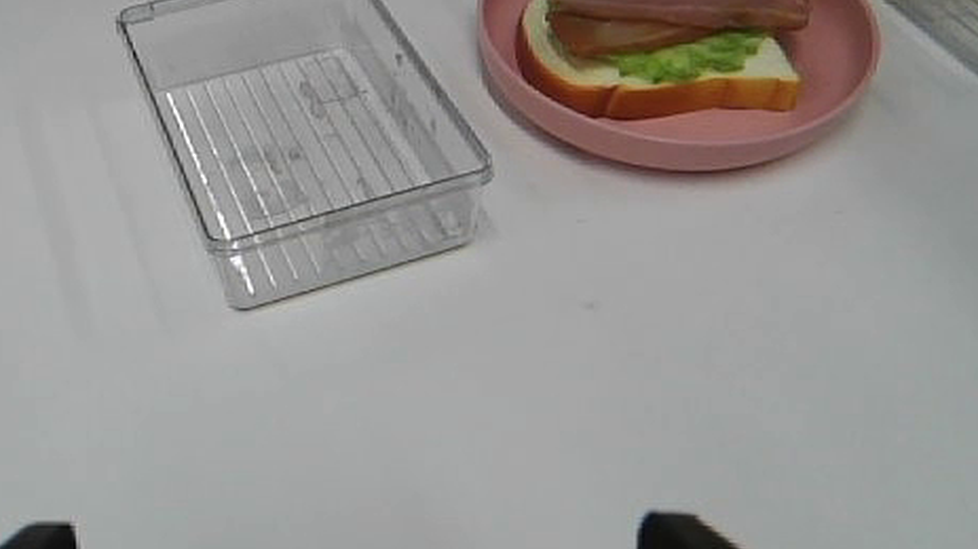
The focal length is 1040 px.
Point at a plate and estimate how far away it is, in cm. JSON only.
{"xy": [833, 51], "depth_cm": 56.5}
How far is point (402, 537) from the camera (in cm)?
39.8
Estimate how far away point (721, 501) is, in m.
0.405
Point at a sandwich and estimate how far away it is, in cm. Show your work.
Position in the image: (641, 34)
Endpoints: (522, 25), (783, 50)
Size in pixels = √((783 - 522)² + (50 - 25)²) = 262 px
Real size ≈ 13.6 cm
Depth = focal length × real size / size in pixels = 1040 × 13.6 / 262 = 54.0 cm
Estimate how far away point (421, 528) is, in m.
0.400
